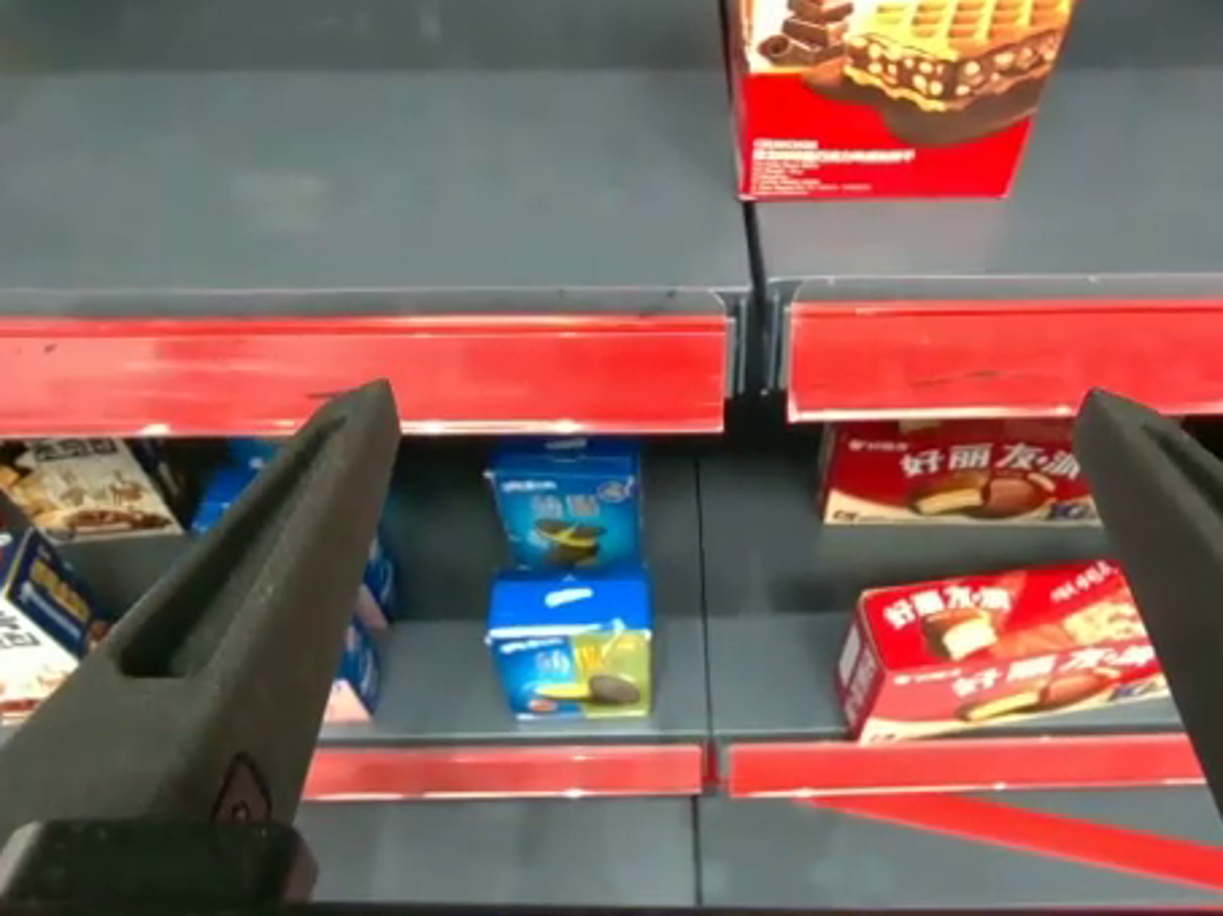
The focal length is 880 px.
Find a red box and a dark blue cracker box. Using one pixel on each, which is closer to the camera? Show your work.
Red box: at (894, 49), depth: about 27.6 cm
Dark blue cracker box: at (571, 617), depth: about 55.3 cm
Compare the depths: 27.6 < 55.3
Closer: red box
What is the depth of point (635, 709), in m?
0.641
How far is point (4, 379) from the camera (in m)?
0.291
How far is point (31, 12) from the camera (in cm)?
40.6
